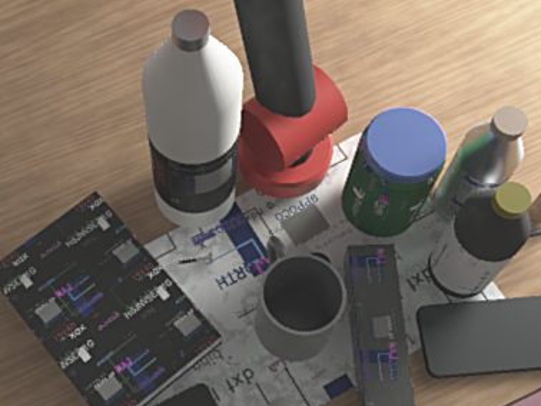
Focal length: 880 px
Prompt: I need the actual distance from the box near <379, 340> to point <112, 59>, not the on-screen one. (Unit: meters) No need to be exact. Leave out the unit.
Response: 0.45

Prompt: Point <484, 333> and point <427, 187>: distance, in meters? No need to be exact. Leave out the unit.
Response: 0.17

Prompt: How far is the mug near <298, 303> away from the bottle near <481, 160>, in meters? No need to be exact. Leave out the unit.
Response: 0.23

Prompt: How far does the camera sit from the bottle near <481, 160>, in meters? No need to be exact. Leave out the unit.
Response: 0.86

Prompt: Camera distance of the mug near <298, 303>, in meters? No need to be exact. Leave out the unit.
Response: 0.92

